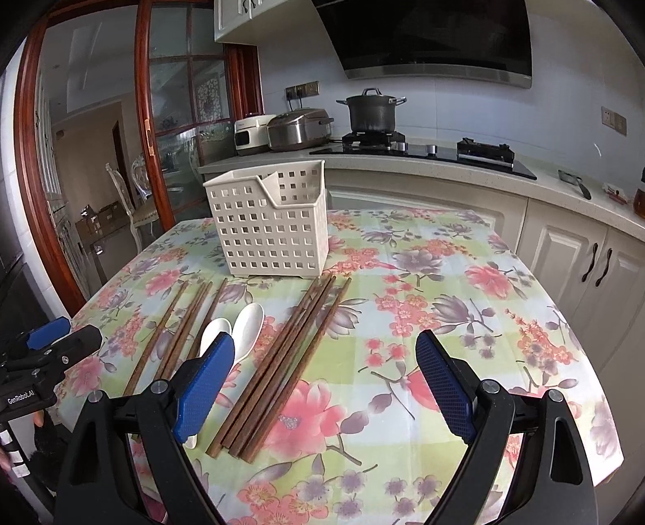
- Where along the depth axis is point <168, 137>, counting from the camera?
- about 117.4 cm
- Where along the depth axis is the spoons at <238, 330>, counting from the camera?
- about 25.1 cm
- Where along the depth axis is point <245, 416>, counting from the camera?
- about 17.5 cm
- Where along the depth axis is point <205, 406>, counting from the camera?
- about 7.8 cm
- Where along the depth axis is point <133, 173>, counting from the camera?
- about 250.2 cm
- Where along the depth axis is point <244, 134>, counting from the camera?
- about 123.8 cm
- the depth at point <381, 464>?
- about 13.7 cm
